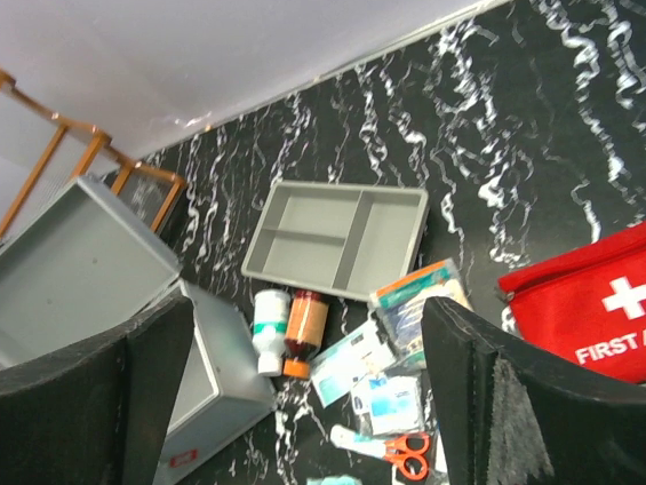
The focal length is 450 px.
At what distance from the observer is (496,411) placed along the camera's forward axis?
0.087 m

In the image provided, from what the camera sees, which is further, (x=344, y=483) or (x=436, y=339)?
(x=344, y=483)

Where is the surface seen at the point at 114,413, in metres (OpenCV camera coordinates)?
(-0.042, 0.035, 0.091)

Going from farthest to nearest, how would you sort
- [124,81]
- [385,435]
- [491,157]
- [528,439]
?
[124,81]
[491,157]
[385,435]
[528,439]

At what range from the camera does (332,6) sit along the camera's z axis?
0.659 meters

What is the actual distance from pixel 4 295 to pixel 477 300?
58.2 centimetres

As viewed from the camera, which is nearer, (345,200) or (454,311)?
(454,311)

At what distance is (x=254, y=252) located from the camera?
24.52 inches

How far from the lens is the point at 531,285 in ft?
1.442

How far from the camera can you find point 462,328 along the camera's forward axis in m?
0.108

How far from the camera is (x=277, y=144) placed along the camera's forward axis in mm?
728

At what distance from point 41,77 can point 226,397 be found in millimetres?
661

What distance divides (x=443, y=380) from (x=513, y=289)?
0.358 m

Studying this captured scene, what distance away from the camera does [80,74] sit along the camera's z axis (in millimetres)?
769

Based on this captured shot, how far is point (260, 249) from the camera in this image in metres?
0.630

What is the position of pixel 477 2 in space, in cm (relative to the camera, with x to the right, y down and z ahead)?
(22.1, -34.3, 64.2)

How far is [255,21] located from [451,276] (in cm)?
48.5

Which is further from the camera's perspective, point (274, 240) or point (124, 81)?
point (124, 81)

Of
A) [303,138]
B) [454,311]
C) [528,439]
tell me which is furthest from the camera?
[303,138]

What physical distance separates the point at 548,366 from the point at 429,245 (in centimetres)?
45.8

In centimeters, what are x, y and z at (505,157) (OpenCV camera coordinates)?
(21.6, -10.0, 52.7)

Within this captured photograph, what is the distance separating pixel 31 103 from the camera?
70.5 centimetres
